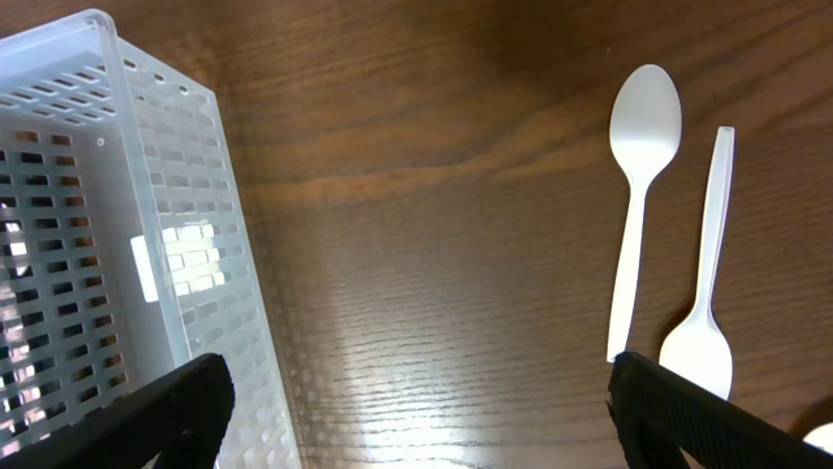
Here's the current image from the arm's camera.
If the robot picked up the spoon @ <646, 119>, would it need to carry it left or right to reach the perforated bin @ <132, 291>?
left
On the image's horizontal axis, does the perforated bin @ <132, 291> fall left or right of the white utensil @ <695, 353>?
left
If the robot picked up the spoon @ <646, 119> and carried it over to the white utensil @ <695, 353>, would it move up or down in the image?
down
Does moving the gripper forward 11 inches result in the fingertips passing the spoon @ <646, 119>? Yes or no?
yes
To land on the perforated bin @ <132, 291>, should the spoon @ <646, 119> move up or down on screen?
down
